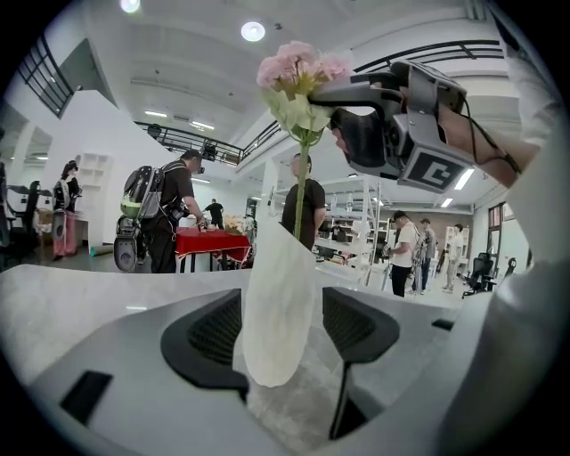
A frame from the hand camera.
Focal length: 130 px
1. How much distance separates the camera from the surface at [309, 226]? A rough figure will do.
118 cm
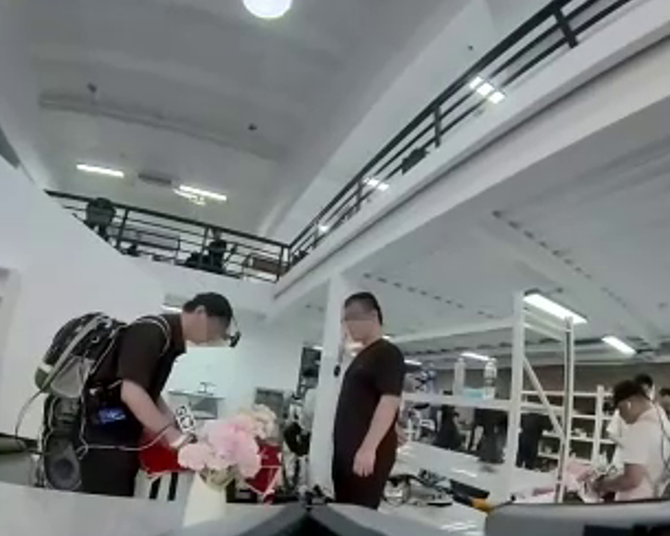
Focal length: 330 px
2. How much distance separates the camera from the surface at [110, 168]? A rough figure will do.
726 cm
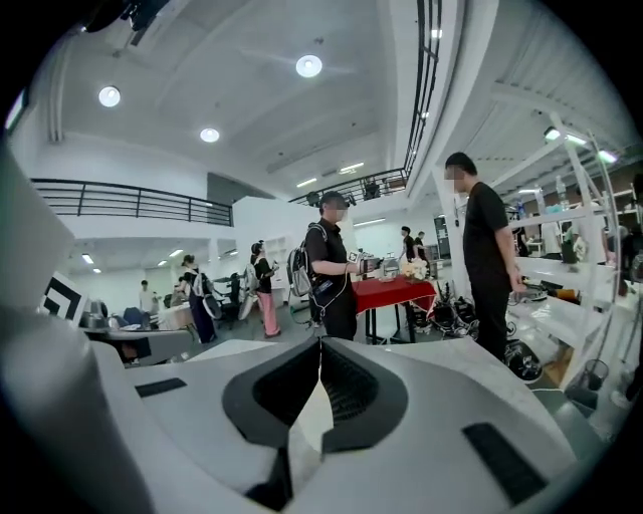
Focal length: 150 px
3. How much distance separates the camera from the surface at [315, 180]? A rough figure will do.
779 cm
